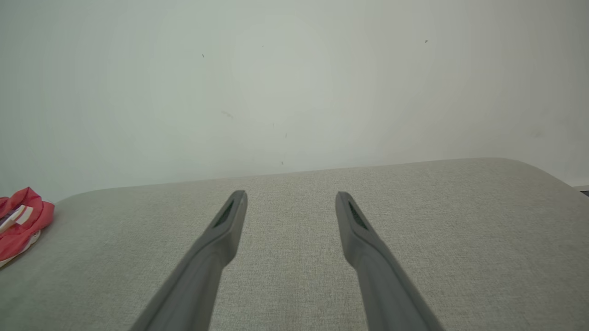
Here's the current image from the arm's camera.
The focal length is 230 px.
Checking: how far is point (39,268) from my camera right now in cm? Format: JSON
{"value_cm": 29.2}
Depth reading at point (84,107) in cm? Format: JSON
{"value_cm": 69.4}
How far does point (294,81) lie from the point of view of this shot in cm? Format: JSON
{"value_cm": 60.8}
Which sits closer to the camera, point (92,253) or point (522,233), in this frame? Format: JSON
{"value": "point (522,233)"}
Please compute the straight-line distance between point (394,30) and point (522,233). Report lengths in cm. Format: JSON
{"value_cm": 49.5}
